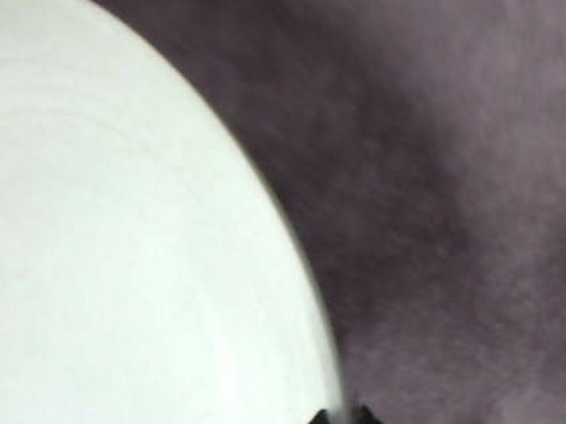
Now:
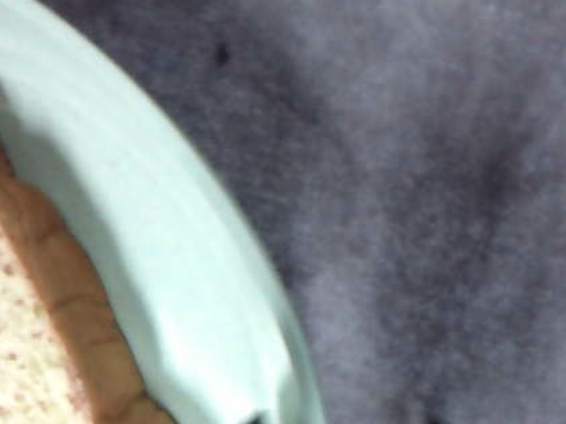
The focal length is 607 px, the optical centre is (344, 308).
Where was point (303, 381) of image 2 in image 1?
moved
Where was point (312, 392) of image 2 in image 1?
moved
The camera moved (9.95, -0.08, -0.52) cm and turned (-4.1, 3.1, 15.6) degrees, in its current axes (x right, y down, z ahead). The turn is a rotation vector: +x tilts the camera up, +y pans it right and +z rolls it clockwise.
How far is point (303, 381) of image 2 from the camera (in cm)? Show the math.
In image 1: it moved, so can't triangulate
Depth ~ 12.6 cm
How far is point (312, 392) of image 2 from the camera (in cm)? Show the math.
In image 1: it moved, so can't triangulate
Depth ~ 12.5 cm
